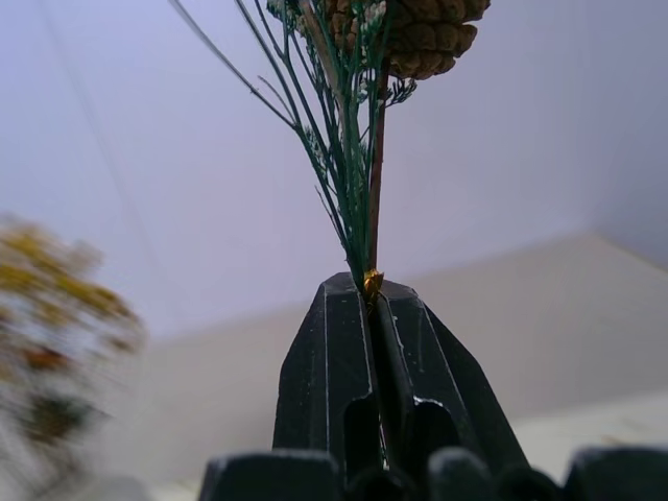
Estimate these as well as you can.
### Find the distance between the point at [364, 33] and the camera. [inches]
3.9

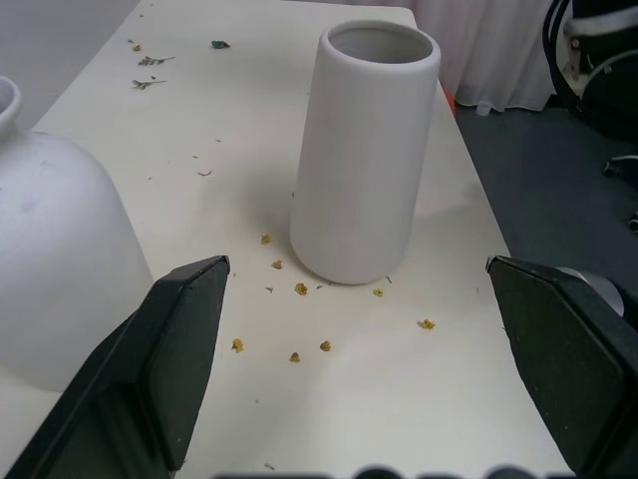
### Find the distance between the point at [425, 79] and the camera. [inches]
6.6

